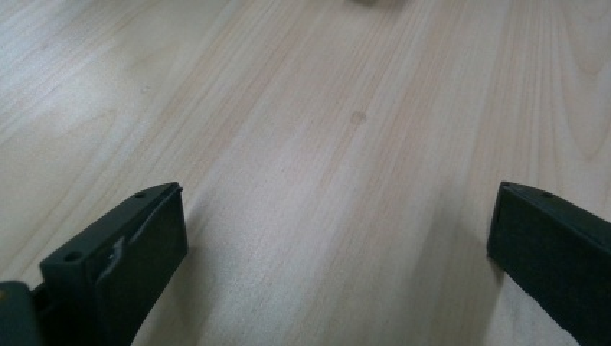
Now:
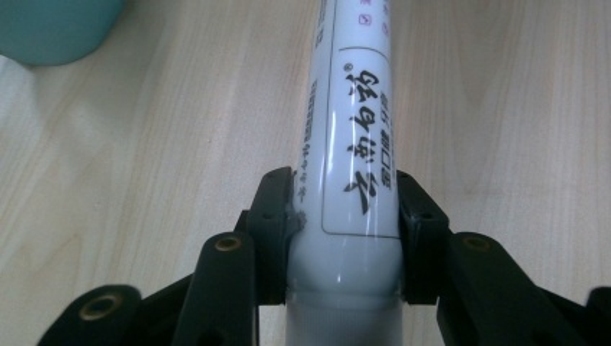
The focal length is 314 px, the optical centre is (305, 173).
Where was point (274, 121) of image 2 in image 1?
[357, 52]
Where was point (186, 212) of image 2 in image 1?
[241, 114]
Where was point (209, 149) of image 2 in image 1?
[282, 63]
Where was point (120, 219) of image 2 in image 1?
[165, 106]
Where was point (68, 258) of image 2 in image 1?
[94, 132]
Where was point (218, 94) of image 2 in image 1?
[302, 21]
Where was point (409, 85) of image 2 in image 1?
[511, 47]
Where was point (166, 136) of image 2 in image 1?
[240, 44]
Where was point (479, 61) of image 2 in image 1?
[592, 38]
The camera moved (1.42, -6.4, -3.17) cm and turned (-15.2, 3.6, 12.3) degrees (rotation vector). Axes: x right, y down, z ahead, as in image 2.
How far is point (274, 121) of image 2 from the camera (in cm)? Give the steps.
Match in image 1: (357, 52)
Lens distortion: small
Corrected for the turn = (357, 52) rotated by (15.2, -3.6, -12.3) degrees = (303, -64)
Parallax in y = -64 − 121 = -185 px
Pixels from centre = -64 − 173 = -237 px
Depth = (focal length × move down − pixels from centre × move ahead) / parallax = (314 × (-6.4) − (-237) × (-3.17)) / (-185) = (-2009.6 − 751.29) / (-185) = -2760.89 / (-185) = 14.9 cm
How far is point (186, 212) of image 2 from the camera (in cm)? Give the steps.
Match in image 1: (241, 114)
Lens distortion: small
Corrected for the turn = (241, 114) rotated by (15.2, -3.6, -12.3) degrees = (192, 39)
Parallax in y = 39 − 212 = -173 px
Pixels from centre = 39 − 173 = -134 px
Depth = (focal length × move down − pixels from centre × move ahead) / parallax = (314 × (-6.4) − (-134) × (-3.17)) / (-173) = (-2009.6 − 424.78) / (-173) = -2434.38 / (-173) = 14.1 cm
